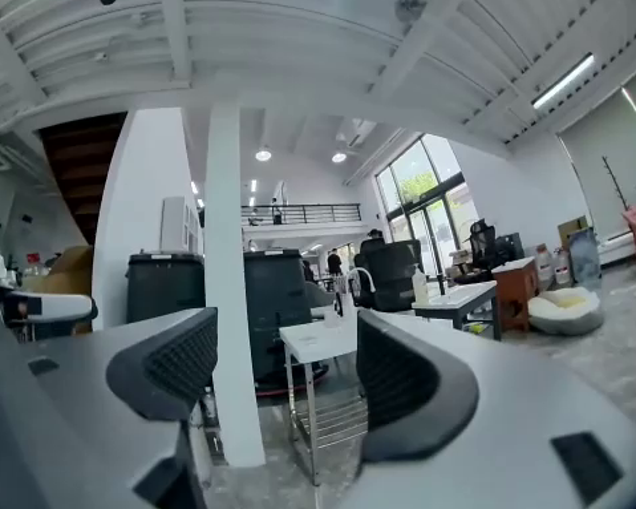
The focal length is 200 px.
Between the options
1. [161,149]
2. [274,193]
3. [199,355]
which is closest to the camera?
[199,355]

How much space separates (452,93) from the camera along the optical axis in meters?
1.835

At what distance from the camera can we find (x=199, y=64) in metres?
1.015

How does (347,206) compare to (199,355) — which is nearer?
(199,355)

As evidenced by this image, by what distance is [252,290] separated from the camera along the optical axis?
4.235 ft

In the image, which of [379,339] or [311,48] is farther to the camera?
[311,48]

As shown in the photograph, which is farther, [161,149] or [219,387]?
[161,149]

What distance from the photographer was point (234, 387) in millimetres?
911

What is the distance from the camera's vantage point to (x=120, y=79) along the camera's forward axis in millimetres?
743

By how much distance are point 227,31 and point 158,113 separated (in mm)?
1284

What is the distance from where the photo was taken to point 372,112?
176.1cm

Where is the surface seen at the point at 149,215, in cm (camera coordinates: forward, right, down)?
(153.5, -164.8, -32.2)

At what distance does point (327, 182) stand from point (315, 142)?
1892 mm

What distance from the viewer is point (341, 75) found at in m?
1.479

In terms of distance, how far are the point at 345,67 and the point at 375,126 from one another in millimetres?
4799

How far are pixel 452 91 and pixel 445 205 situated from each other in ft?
12.279

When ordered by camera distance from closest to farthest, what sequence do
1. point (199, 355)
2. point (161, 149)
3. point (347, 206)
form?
point (199, 355)
point (161, 149)
point (347, 206)

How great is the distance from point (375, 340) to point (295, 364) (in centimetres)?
135.0

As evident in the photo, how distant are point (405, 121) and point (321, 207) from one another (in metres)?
5.493

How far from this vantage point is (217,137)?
41.27 inches

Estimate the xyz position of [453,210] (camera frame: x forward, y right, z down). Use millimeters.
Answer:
(4854, 3592, -1011)

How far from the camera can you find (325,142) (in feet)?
19.267

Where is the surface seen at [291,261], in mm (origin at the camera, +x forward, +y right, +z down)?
(1451, -189, 50)
